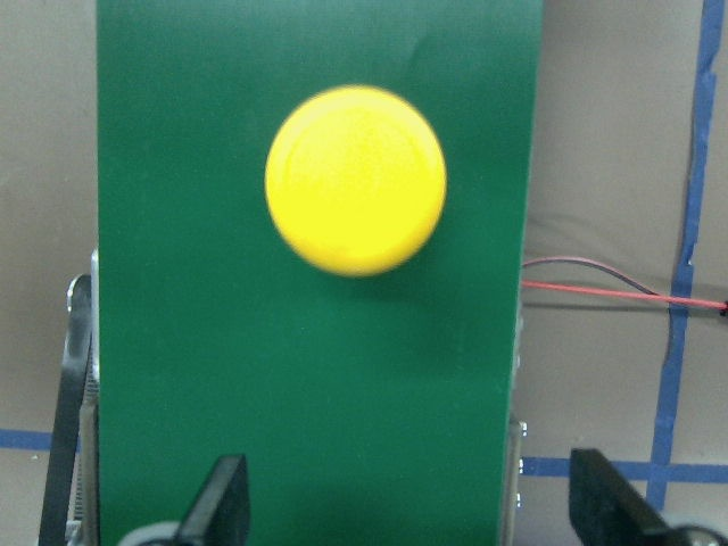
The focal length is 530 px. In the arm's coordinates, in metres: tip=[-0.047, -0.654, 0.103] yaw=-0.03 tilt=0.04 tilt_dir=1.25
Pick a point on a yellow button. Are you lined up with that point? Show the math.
Yellow button: at (355, 167)
Spot straight below the gripper: (397, 424)
Gap right in the picture ≈ -0.013 m
Gap up in the picture ≈ 0.088 m
Picture right, in the arm's axes = (cos(yaw), sin(yaw)) = (cos(-0.03), sin(-0.03)) = (1.000, -0.030)
Picture up, in the arm's axes = (-sin(yaw), cos(yaw)) = (0.030, 1.000)
Move = gap right · picture right + gap up · picture up = -0.013 · (1.000, -0.030) + 0.088 · (0.030, 1.000) = (-0.010, 0.088) m
Target = tip + move = (-0.047, -0.654) + (-0.010, 0.088) = (-0.057, -0.566) m
Distance to move = √((-0.010)² + 0.088²) = 0.089 m
Lined up (within 0.02 m)? 0.089 ≥ 0.02, so no
